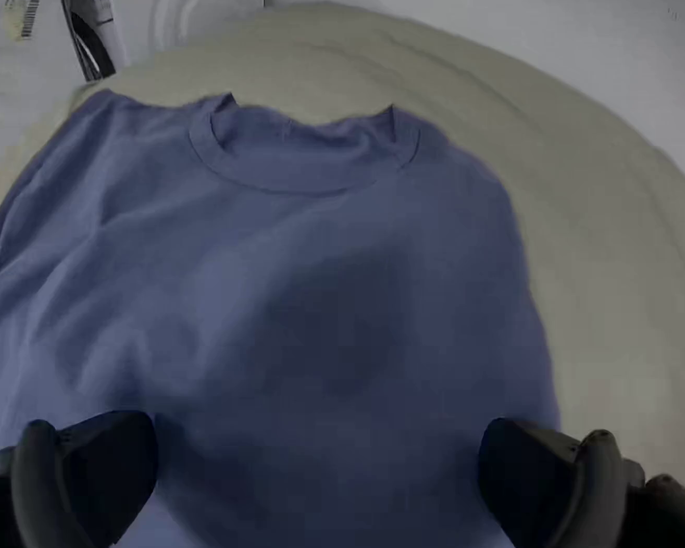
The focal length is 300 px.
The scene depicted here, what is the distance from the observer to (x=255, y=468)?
3.39 inches

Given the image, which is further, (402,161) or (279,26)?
(279,26)

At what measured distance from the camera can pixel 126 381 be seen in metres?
0.10

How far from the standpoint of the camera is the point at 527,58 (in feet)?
1.95

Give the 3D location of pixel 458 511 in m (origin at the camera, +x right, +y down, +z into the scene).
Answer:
(0.045, 0.087, 0.081)

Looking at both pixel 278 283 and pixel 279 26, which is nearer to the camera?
pixel 278 283

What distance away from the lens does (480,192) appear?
0.567 feet

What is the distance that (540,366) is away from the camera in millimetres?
114

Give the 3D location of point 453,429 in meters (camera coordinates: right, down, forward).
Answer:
(0.044, 0.059, 0.099)

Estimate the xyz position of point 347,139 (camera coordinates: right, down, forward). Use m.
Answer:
(0.004, -0.092, 0.189)

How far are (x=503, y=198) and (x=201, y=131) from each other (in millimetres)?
218

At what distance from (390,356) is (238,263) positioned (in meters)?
0.08

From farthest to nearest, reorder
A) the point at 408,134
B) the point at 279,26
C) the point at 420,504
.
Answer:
the point at 279,26, the point at 408,134, the point at 420,504

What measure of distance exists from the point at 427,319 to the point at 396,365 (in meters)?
0.03

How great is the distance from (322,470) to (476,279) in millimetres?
109

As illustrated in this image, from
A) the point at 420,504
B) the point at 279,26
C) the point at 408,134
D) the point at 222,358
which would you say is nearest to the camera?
the point at 420,504

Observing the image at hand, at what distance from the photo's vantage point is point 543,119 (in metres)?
0.28

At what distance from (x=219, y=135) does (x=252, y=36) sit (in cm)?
31.8

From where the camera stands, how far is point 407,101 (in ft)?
0.77

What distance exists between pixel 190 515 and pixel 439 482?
0.09m

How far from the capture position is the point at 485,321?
0.12 m

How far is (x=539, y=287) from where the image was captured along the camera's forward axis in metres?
0.14
